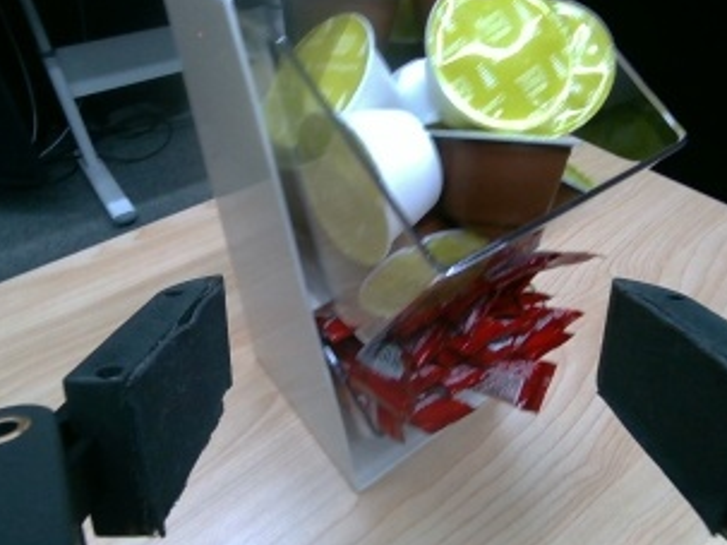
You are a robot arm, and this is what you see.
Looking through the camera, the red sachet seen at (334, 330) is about 23.2 cm away.
